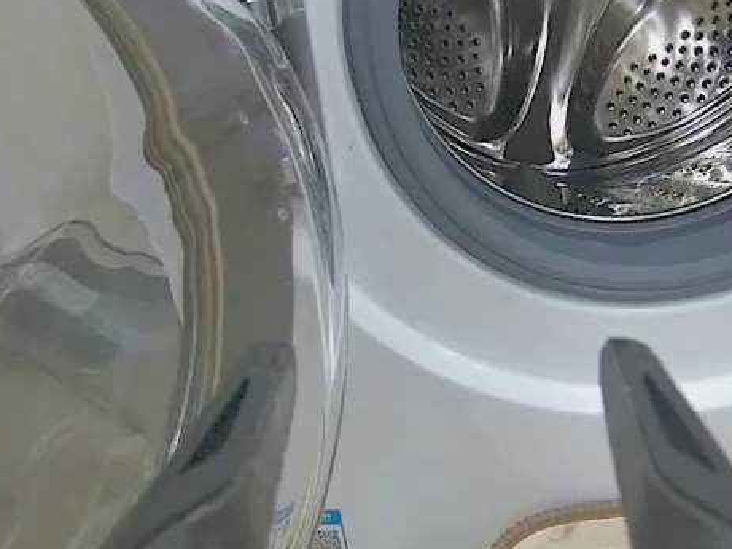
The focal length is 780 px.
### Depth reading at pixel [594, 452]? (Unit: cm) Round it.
The depth is 53 cm.

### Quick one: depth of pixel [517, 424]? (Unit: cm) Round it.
The depth is 52 cm.

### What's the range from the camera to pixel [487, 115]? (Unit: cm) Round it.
Roughly 81 cm.

